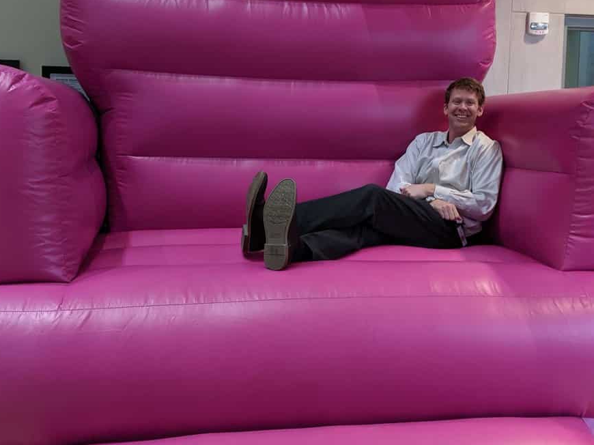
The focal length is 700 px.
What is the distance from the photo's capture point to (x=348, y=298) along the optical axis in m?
1.85

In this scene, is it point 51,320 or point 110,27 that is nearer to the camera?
point 51,320

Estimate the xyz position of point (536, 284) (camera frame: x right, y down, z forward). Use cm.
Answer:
(68, 18, 195)

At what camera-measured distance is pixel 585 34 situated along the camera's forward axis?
3538 millimetres

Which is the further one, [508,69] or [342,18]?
[508,69]

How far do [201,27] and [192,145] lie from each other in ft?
1.52

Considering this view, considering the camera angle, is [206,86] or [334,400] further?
[206,86]

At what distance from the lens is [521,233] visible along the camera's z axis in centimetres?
235

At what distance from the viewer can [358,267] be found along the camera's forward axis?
2021 mm

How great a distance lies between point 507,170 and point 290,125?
87cm

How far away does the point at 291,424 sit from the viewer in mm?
1859

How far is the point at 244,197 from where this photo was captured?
281cm

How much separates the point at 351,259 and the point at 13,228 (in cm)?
97

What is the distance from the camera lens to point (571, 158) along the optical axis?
2064 mm

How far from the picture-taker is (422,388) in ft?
6.10

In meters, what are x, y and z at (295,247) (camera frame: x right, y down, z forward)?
(0.00, 0.07, 2.14)

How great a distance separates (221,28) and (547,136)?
1.32m

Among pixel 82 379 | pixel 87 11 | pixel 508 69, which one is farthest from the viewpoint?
pixel 508 69

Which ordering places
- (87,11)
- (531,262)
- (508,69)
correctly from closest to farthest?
(531,262) → (87,11) → (508,69)

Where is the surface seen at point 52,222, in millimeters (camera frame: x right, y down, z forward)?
(-638, -1, 1886)

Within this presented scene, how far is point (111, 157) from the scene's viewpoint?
2737mm

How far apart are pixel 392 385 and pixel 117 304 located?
730 millimetres

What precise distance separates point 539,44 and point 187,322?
2.45 m
